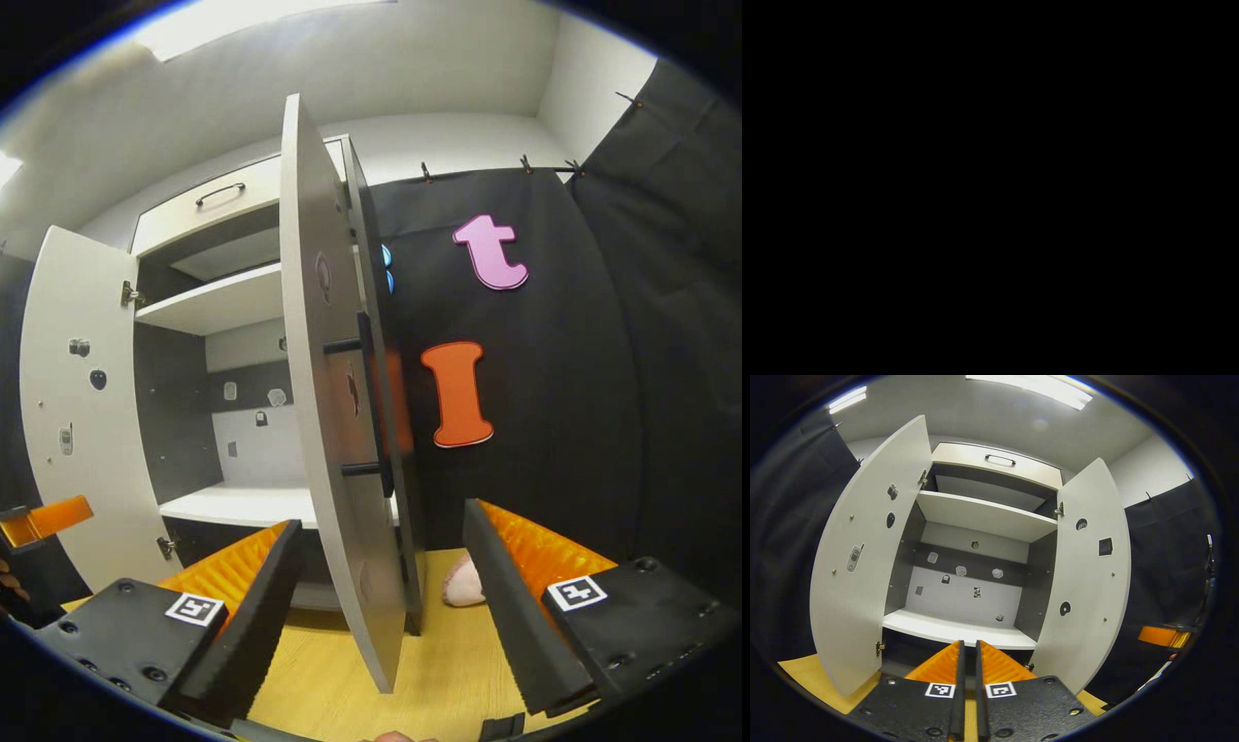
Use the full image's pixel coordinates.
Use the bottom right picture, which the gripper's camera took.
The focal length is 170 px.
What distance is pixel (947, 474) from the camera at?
19.4 cm.
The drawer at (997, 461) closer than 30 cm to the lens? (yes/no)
Yes.
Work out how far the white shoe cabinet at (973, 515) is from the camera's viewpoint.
20.8 cm.
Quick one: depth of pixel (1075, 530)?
15.3 cm.
